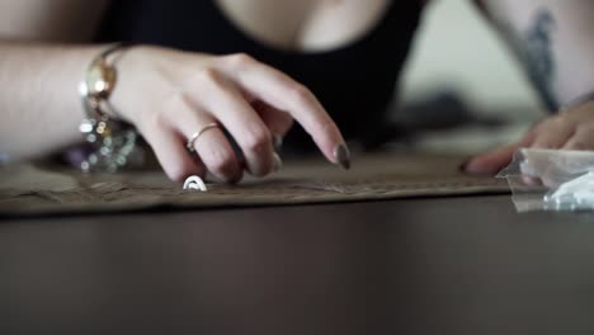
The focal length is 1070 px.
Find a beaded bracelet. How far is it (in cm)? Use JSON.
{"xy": [100, 116], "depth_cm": 67.4}
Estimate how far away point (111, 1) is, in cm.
84.0
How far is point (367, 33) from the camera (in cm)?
85.0
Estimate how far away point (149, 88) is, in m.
0.63
